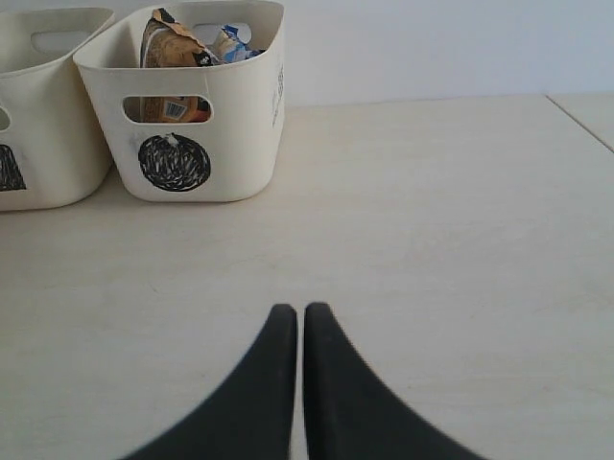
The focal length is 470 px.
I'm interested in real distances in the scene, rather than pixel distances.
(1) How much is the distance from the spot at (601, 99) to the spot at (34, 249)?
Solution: 712 mm
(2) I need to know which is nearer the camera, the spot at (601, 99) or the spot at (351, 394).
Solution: the spot at (351, 394)
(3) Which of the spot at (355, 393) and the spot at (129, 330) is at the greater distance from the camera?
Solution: the spot at (129, 330)
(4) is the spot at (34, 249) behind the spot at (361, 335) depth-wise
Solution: yes
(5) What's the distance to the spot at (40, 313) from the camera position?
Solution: 365 mm
